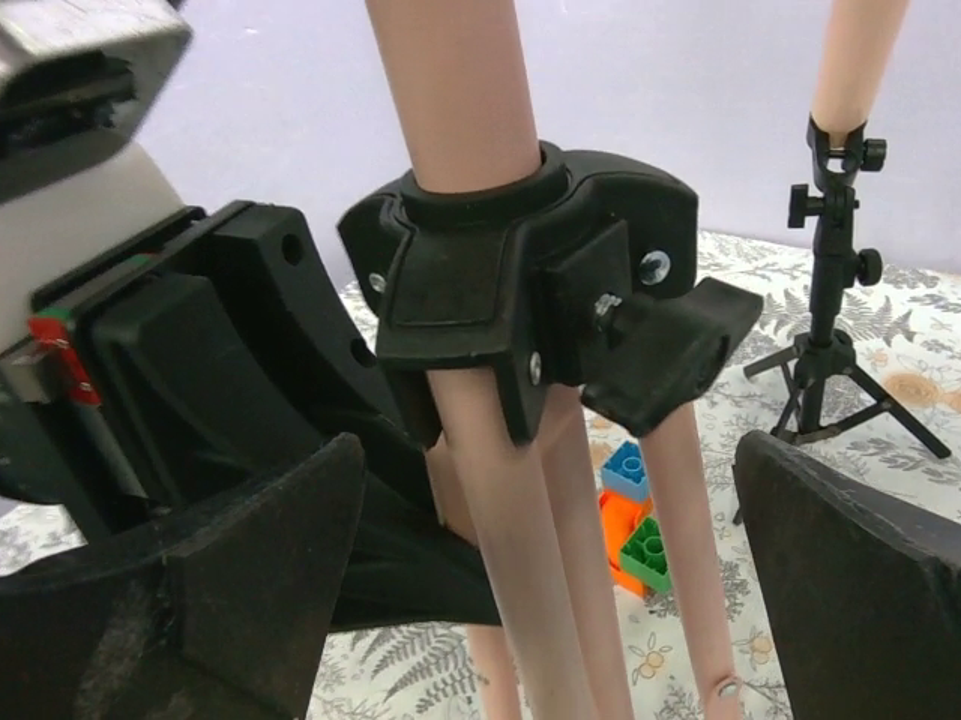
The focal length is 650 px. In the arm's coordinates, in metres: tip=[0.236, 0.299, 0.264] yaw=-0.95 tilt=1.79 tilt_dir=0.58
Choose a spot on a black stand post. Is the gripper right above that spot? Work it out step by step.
Black stand post: pixel (822, 353)
Spot straight below the gripper: (547, 447)
Error right in the image ≈ 0.145 m
Error up in the image ≈ 0.223 m
Image right, in the arm's axes = (cos(yaw), sin(yaw)) = (cos(-0.95), sin(-0.95)) = (0.582, -0.813)
Image up, in the arm's axes = (-sin(yaw), cos(yaw)) = (0.813, 0.582)
Move = error right × image right + error up × image up = 0.145 × (0.582, -0.813) + 0.223 × (0.813, 0.582) = (0.266, 0.012) m
Goal = tip + move = (0.236, 0.299) + (0.266, 0.012) = (0.502, 0.311) m
Length of the move = √(0.266² + 0.012²) = 0.266 m
Lined up (within 0.02 m)? 0.266 ≥ 0.02, so no
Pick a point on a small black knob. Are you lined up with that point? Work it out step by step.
Small black knob: pixel (870, 269)
Spot straight below the gripper: (547, 447)
Error right in the image ≈ 0.168 m
Error up in the image ≈ 0.221 m
Image right, in the arm's axes = (cos(yaw), sin(yaw)) = (cos(-0.95), sin(-0.95)) = (0.582, -0.813)
Image up, in the arm's axes = (-sin(yaw), cos(yaw)) = (0.813, 0.582)
Move = error right × image right + error up × image up = 0.168 × (0.582, -0.813) + 0.221 × (0.813, 0.582) = (0.277, -0.008) m
Goal = tip + move = (0.236, 0.299) + (0.277, -0.008) = (0.513, 0.291) m
Length of the move = √(0.277² + (-0.008)²) = 0.277 m
Lined up (within 0.02 m)? 0.277 ≥ 0.02, so no
